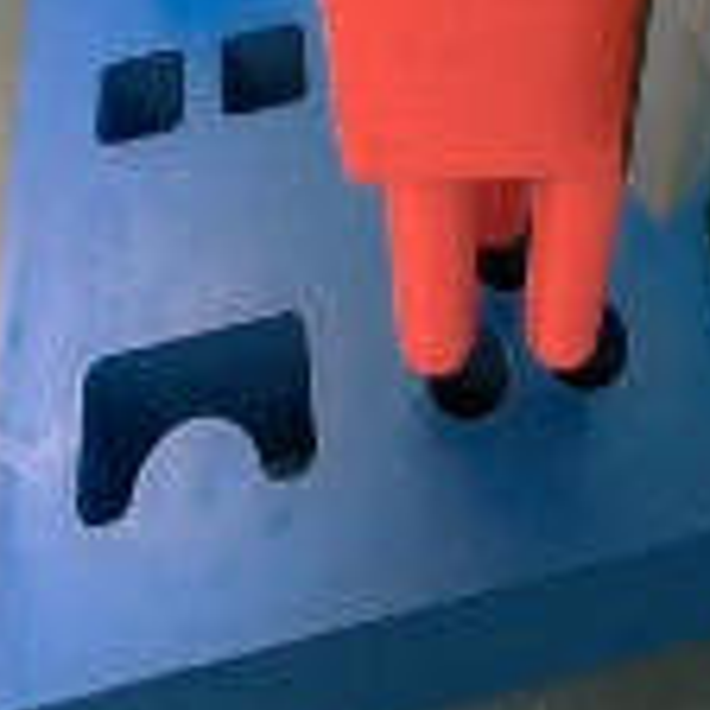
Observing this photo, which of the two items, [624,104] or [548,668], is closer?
[624,104]

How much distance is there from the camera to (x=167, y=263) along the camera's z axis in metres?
0.243

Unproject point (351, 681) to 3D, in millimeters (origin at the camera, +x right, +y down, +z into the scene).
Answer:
(0, 51, 219)

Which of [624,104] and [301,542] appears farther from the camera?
[301,542]

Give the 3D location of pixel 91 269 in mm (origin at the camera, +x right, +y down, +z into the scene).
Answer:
(-62, -16, 246)

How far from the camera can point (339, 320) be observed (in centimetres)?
22.9

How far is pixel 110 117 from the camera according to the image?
279mm

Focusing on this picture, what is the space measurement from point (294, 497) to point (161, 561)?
28 millimetres

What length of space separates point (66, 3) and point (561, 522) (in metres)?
0.181

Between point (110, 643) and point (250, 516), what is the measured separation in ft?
0.104

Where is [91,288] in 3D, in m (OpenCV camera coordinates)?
(-0.062, -0.012, 0.243)

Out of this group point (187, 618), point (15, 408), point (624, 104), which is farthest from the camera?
point (15, 408)

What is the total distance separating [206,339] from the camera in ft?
0.772

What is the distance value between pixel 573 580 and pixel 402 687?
4.7cm

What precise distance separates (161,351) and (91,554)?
0.126ft

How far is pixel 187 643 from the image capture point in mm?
204

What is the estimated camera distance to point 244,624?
20.4cm

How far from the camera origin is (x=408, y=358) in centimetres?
20.1

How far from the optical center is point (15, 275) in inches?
9.76

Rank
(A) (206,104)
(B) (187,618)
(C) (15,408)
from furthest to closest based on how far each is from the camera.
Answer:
(A) (206,104)
(C) (15,408)
(B) (187,618)

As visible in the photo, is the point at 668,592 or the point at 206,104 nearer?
the point at 668,592

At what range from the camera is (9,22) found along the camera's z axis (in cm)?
35.9

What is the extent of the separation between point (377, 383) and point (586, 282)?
5.9 centimetres
